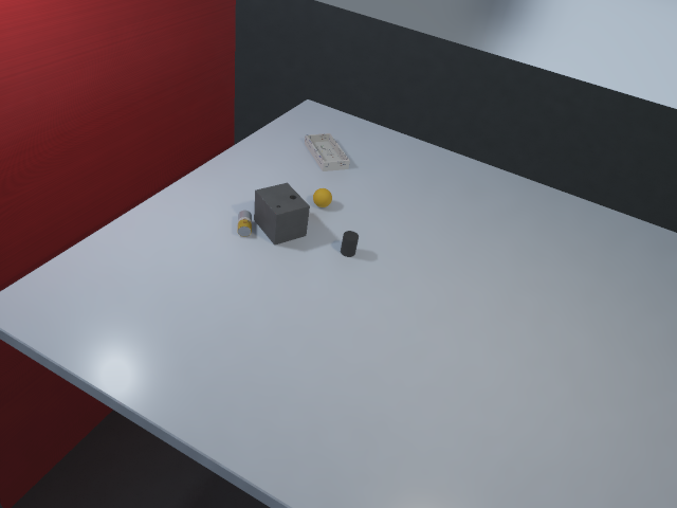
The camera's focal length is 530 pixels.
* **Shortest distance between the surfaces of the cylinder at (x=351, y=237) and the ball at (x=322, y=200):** 12 cm
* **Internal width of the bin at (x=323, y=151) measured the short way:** 6 cm
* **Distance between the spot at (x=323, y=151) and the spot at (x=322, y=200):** 24 cm
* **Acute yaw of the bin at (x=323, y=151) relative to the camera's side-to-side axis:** 68°
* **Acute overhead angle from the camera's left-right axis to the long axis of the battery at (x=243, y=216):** 83°
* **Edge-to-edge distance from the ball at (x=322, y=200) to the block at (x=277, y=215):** 6 cm
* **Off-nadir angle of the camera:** 50°
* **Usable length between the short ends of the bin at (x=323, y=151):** 12 cm
